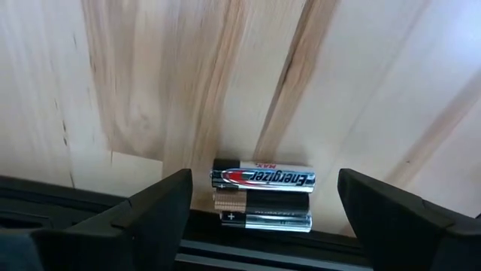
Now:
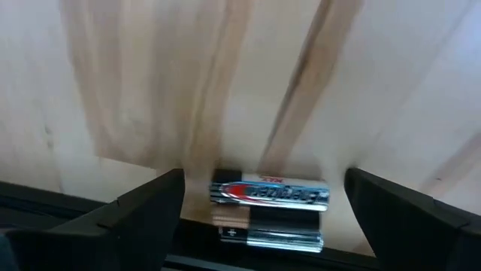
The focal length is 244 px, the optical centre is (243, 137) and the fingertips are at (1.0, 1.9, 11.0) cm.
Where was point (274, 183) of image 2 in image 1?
[268, 169]
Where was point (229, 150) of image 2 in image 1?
[228, 140]
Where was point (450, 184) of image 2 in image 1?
[418, 166]
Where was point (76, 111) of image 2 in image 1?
[91, 109]
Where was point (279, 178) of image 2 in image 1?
[272, 164]
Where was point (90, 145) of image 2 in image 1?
[102, 140]
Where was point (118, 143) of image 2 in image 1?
[128, 137]
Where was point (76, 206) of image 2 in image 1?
[85, 198]
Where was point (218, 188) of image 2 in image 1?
[219, 175]
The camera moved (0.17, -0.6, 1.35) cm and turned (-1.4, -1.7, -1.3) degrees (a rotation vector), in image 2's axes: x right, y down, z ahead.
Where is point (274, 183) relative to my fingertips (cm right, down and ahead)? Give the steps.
In image 1: (268, 169)
Lens distortion: small
Corrected for the turn = (268, 169) rotated by (1.4, 1.7, 1.3) degrees = (275, 164)
Parallax in y = 164 − 183 = -19 px
Pixels from centre = 164 − 137 = 27 px
Depth = (focal length × move down − pixels from centre × move ahead) ÷ parallax = (244 × (-0.6) − 27 × 1.35) ÷ (-19) = (-146.4 − 36.45) ÷ (-19) = -182.85 ÷ (-19) = 9.6 cm
Right of the camera = (x − centre x) × depth ÷ focal length = (274 − 243) × 9.6 ÷ 244 = 1.2 cm
Down from the camera = (y − centre y) × depth ÷ focal length = (183 − 137) × 9.6 ÷ 244 = 1.8 cm
Offset = (right, down, depth) − fingertips = (1.2, 1.8, 9.6) − (1.0, 1.9, 11.0) = (0.2, -0.1, -1.4) cm
Would closing now pinch that exact spot? yes
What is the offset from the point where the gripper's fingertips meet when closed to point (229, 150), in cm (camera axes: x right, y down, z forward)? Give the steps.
In image 1: (228, 140)
Lens distortion: small
Corrected for the turn = (228, 140) rotated by (1.4, 1.7, 1.3) degrees = (235, 134)
Parallax in y = 134 − 150 = -16 px
Pixels from centre = 134 − 137 = -3 px
Depth = (focal length × move down − pixels from centre × move ahead) ÷ parallax = (244 × (-0.6) − (-3) × 1.35) ÷ (-16) = (-146.4 − (-4.05)) ÷ (-16) = -142.35 ÷ (-16) = 8.9 cm
Right of the camera = (x − centre x) × depth ÷ focal length = (229 − 243) × 8.9 ÷ 244 = -0.5 cm
Down from the camera = (y − centre y) × depth ÷ focal length = (150 − 137) × 8.9 ÷ 244 = 0.5 cm
Offset = (right, down, depth) − fingertips = (-0.5, 0.5, 8.9) − (1.0, 1.9, 11.0) = (-1.5, -1.4, -2.1) cm
Would closing now pinch that exact spot? no
